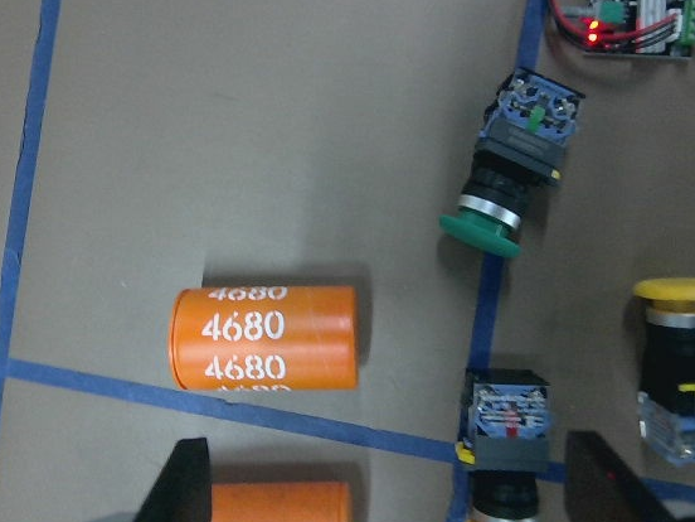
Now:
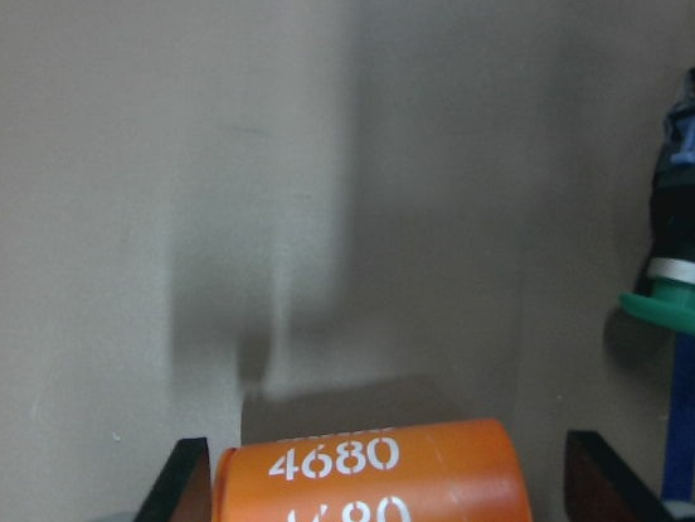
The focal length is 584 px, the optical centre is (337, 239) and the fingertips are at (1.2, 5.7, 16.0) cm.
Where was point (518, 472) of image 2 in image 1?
[355, 313]
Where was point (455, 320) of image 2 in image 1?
[343, 230]
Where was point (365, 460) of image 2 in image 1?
[265, 294]
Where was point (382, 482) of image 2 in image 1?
[272, 304]
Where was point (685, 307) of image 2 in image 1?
[472, 224]
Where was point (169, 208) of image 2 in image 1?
[172, 141]
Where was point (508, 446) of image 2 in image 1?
[353, 299]
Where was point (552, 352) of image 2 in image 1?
[403, 256]
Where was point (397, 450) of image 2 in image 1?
[285, 291]
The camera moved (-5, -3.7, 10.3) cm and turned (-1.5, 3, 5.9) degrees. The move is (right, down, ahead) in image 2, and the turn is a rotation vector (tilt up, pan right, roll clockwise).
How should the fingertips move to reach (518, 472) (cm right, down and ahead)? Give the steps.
In image 1: (355, 313)
Lens distortion: small
Corrected for the turn = (355, 313) rotated by (1.5, -3, -5.9) degrees = (331, 297)
Parallax in x = 331 − 518 = -187 px
Pixels from centre = 331 − 337 = -6 px
Depth = (focal length × move right − pixels from centre × move ahead) / parallax = (584 × (-5) − (-6) × 10.3) / (-187) = (-2920 − (-61.8)) / (-187) = -2858.2 / (-187) = 15.3 cm
Right of the camera = (x − centre x) × depth / focal length = (518 − 337) × 15.3 / 584 = 4.7 cm
Down from the camera = (y − centre y) × depth / focal length = (472 − 239) × 15.3 / 584 = 6.1 cm
From the fingertips = (right, down, depth) − fingertips = (4.7, 6.1, 15.3) − (1.2, 5.7, 16.0) = (3.5, 0.4, -0.7) cm
Between the fingers? maybe
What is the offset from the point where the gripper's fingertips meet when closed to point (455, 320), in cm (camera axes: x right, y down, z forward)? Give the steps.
In image 1: (343, 230)
Lens distortion: small
Corrected for the turn = (343, 230) rotated by (1.5, -3, -5.9) degrees = (311, 216)
Parallax in x = 311 − 455 = -144 px
Pixels from centre = 311 − 337 = -26 px
Depth = (focal length × move right − pixels from centre × move ahead) / parallax = (584 × (-5) − (-26) × 10.3) / (-144) = (-2920 − (-267.8)) / (-144) = -2652.2 / (-144) = 18.4 cm
Right of the camera = (x − centre x) × depth / focal length = (455 − 337) × 18.4 / 584 = 3.7 cm
Down from the camera = (y − centre y) × depth / focal length = (320 − 239) × 18.4 / 584 = 2.6 cm
From the fingertips = (right, down, depth) − fingertips = (3.7, 2.6, 18.4) − (1.2, 5.7, 16.0) = (2.5, -3.1, 2.4) cm
Between the fingers? no
